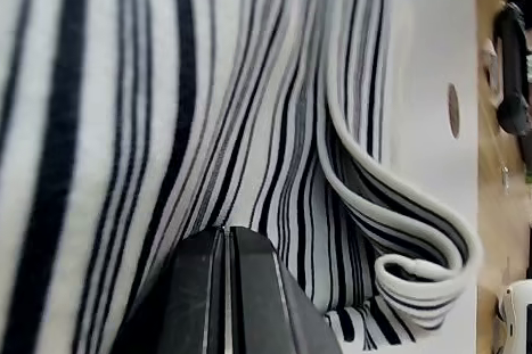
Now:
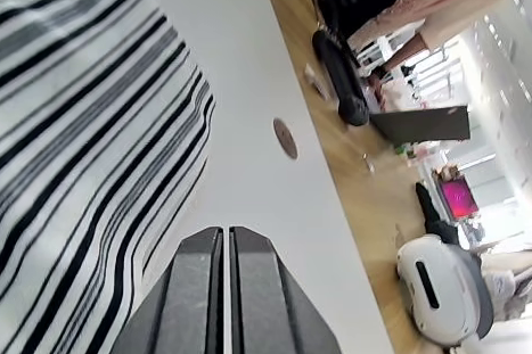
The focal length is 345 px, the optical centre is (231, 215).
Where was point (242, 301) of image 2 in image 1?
on the gripper
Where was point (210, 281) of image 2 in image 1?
on the gripper
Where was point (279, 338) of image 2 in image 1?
on the gripper
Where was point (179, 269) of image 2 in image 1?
on the gripper
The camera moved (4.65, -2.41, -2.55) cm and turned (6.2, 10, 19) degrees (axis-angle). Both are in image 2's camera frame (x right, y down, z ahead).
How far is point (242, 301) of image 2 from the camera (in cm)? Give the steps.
In image 1: it moves with the camera, so can't triangulate
Estimated depth ~ 6.7 cm
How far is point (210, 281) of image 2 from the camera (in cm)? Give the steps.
In image 1: it moves with the camera, so can't triangulate
Estimated depth ~ 7.2 cm
